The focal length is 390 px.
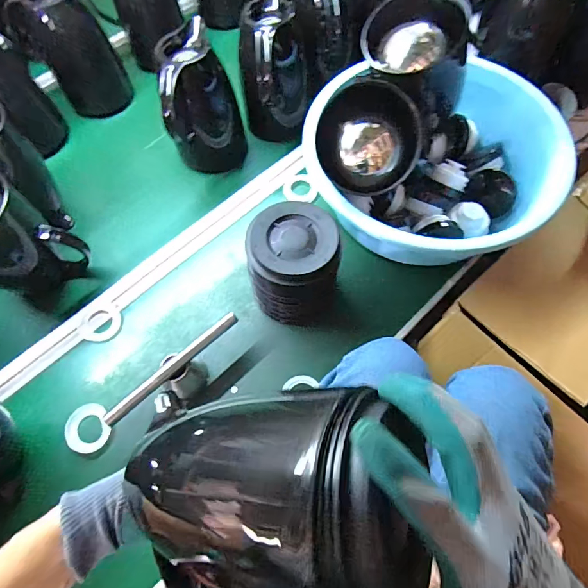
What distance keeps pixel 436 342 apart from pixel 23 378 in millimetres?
602

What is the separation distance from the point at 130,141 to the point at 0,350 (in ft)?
1.464

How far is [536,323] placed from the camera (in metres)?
0.555

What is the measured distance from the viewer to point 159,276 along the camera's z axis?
25.17 inches

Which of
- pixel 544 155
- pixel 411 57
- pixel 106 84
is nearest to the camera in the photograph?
pixel 411 57

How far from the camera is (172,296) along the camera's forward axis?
2.063 ft

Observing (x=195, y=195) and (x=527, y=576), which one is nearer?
(x=527, y=576)

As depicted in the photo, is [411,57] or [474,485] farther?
[411,57]

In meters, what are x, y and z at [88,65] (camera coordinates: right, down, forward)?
(-0.381, -0.426, 0.732)

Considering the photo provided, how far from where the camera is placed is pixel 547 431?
1.294ft

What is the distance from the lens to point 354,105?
471mm

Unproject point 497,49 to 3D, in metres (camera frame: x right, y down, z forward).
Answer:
(0.364, -0.437, 0.685)

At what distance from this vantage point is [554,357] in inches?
20.84

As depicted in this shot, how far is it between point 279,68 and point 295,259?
0.365 meters

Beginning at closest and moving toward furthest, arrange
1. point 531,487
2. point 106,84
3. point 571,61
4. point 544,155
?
point 531,487, point 544,155, point 571,61, point 106,84

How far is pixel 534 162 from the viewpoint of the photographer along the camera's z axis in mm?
592

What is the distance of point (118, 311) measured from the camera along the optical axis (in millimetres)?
619

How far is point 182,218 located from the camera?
2.492 ft

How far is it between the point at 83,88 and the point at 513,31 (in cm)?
78.7

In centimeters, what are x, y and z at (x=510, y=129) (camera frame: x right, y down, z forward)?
(35.5, -27.0, 63.1)

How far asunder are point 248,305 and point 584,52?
72.4 centimetres

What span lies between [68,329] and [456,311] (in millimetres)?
570
